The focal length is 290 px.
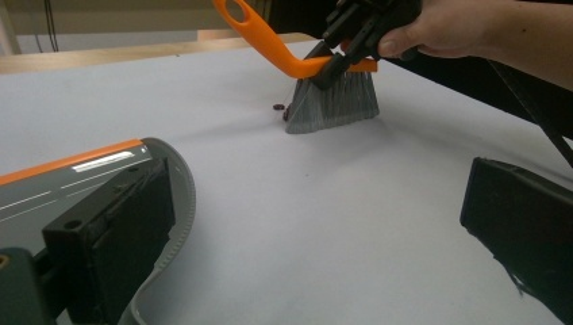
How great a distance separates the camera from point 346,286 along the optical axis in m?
0.186

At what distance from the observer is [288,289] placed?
17.7 centimetres

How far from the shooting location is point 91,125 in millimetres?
262

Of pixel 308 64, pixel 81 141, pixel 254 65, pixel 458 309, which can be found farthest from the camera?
pixel 254 65

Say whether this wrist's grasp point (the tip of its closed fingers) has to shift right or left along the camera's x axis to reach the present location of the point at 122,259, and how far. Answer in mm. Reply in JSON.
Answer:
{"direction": "left", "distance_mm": 46}

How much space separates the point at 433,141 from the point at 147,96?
0.343m

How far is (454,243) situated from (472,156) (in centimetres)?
17.1

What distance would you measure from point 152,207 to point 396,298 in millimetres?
169

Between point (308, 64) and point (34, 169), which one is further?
point (308, 64)

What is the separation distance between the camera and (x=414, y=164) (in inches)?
12.49

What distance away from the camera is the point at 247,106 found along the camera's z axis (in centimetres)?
34.6

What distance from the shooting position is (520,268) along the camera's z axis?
7.3 cm

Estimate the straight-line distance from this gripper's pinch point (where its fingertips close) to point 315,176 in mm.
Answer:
157

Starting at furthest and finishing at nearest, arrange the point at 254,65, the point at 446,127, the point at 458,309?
the point at 254,65, the point at 446,127, the point at 458,309

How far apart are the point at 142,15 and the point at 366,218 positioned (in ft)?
4.963

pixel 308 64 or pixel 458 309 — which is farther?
pixel 308 64

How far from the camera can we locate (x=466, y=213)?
89 millimetres

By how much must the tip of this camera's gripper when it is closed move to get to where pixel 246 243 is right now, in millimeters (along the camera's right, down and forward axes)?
(-37, 52, 85)

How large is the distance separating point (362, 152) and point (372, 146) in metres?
0.021

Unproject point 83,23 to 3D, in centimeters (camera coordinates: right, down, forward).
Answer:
(-86.2, -58.8, 123.2)

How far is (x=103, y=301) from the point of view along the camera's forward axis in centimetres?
5.8

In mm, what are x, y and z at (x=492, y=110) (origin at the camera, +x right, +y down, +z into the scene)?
(362, -92, 511)

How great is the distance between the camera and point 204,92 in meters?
0.352

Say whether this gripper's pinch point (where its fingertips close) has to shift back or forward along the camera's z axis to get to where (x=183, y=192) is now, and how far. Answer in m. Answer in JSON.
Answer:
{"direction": "forward", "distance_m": 0.077}

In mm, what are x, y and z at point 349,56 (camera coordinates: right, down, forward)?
(64, -108, 298)

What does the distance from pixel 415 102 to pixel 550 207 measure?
437 millimetres
